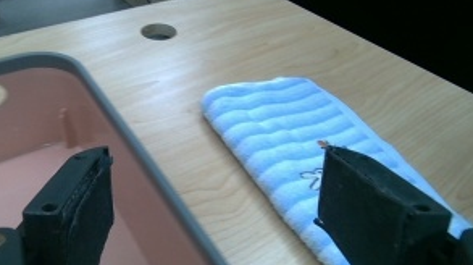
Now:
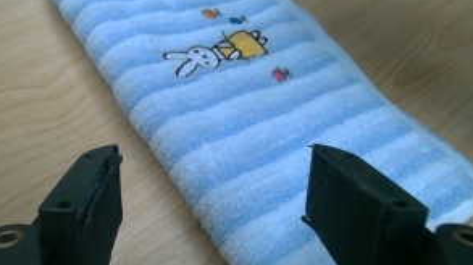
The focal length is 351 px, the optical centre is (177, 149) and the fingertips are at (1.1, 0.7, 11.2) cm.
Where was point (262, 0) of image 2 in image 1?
[356, 134]
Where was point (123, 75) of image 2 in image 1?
[279, 188]
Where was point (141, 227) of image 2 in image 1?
out of view
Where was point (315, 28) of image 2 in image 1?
[397, 157]
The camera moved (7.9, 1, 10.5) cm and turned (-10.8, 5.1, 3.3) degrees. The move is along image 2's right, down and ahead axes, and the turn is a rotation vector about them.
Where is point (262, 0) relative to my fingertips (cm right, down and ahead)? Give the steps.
Same point in image 1: (356, 134)
Lens distortion: small
With the camera's turn undone = (356, 134) rotated by (10.8, -5.1, -3.3) degrees = (320, 59)
Shift in y = 59 - 0 = 59 px
Pixels from centre = 59 - 149 = -90 px
Depth = (focal length * move down - pixels from centre * move ahead) / shift = (351 * 1 - (-90) * 10.5) / 59 = (351 - (-945)) / 59 = 1296 / 59 = 22.0 cm
Right of the camera = (x - centre x) * depth / focal length = (262 - 177) * 22.0 / 351 = 5.3 cm
Down from the camera = (y - centre y) * depth / focal length = (0 - 149) * 22.0 / 351 = -9.3 cm
From the fingertips = (right, down, depth) - fingertips = (5.3, -9.3, 22.0) - (1.1, 0.7, 11.2) = (4.2, -10.0, 10.8) cm
Between the fingers? no
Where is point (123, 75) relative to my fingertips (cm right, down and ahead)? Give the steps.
Same point in image 1: (279, 188)
Lens distortion: small
With the camera's turn undone = (279, 188) rotated by (10.8, -5.1, -3.3) degrees = (246, 117)
Shift in x = 246 - 123 = 123 px
Pixels from centre = 246 - 177 = 69 px
Depth = (focal length * move right - pixels from centre * move ahead) / shift = (351 * 7.9 - 69 * 10.5) / 123 = (2772.9 - 724.5) / 123 = 2048.4 / 123 = 16.7 cm
Right of the camera = (x - centre x) * depth / focal length = (123 - 177) * 16.7 / 351 = -2.6 cm
Down from the camera = (y - centre y) * depth / focal length = (75 - 149) * 16.7 / 351 = -3.5 cm
From the fingertips = (right, down, depth) - fingertips = (-2.6, -3.5, 16.7) - (1.1, 0.7, 11.2) = (-3.7, -4.2, 5.5) cm
Between the fingers? no
